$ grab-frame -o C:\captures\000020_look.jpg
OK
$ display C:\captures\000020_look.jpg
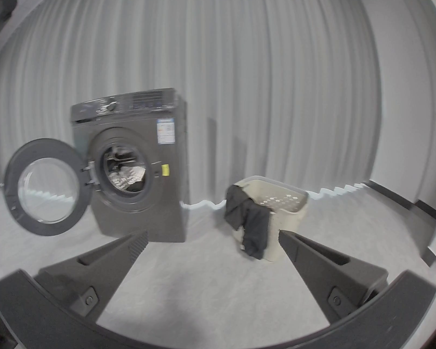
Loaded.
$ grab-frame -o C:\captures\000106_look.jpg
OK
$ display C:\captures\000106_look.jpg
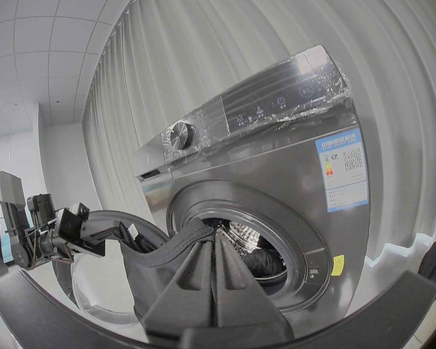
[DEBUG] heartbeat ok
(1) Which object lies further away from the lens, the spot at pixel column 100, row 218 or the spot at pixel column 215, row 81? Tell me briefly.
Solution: the spot at pixel column 215, row 81
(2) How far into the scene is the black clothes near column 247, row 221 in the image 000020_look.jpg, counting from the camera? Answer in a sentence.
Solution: It's about 670 mm away.
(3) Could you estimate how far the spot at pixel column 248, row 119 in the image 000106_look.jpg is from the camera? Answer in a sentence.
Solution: Its depth is about 204 mm.
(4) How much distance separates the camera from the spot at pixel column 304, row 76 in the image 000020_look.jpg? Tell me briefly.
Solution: About 837 mm.
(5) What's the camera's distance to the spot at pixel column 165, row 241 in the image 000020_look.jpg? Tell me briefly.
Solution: 787 mm or so.
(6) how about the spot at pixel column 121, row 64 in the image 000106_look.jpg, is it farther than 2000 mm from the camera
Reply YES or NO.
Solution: NO
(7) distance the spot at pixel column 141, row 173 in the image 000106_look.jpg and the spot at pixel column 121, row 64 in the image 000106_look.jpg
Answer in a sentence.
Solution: It's about 1570 mm.
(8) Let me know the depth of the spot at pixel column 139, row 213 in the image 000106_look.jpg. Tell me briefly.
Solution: Maybe 1512 mm.
